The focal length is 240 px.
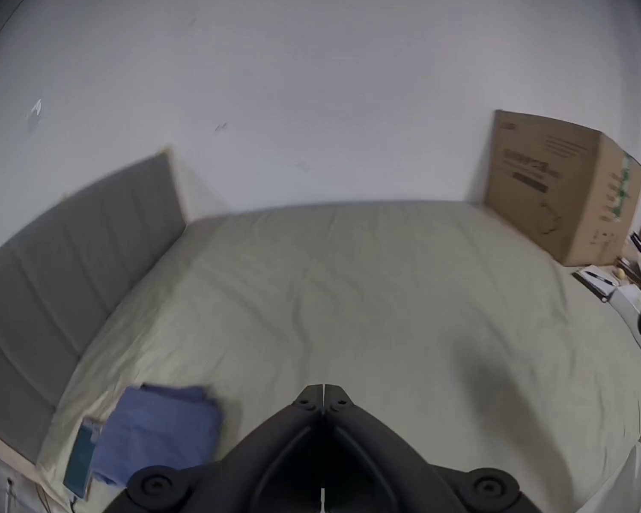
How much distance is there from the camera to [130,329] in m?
0.45

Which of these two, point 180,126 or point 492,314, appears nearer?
point 492,314

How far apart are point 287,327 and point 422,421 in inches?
11.35

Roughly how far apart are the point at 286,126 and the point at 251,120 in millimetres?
148

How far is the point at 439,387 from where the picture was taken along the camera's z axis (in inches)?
12.23

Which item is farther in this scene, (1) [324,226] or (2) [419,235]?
(1) [324,226]

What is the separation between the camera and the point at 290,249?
27.46 inches

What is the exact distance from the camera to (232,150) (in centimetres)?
96.0

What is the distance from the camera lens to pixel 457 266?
580 mm

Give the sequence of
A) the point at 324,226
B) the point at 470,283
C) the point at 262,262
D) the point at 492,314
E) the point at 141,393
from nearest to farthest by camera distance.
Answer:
the point at 141,393 < the point at 492,314 < the point at 470,283 < the point at 262,262 < the point at 324,226

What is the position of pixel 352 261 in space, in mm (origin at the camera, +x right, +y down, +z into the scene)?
(82, 12, 624)

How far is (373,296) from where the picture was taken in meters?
0.50

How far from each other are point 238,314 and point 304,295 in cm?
14.7

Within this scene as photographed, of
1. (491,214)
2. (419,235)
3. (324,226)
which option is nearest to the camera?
(419,235)

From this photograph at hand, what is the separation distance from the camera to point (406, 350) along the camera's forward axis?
38.0 centimetres

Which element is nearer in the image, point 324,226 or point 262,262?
point 262,262

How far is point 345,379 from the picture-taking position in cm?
34.3

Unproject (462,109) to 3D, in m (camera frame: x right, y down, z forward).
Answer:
(0.634, -0.689, 0.864)

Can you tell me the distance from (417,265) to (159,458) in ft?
2.17

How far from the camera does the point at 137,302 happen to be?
1.758 feet

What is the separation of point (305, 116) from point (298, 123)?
39 mm

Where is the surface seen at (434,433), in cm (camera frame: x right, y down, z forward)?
(15.8, 23.9, 25.0)

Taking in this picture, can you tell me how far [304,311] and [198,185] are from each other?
0.89 metres
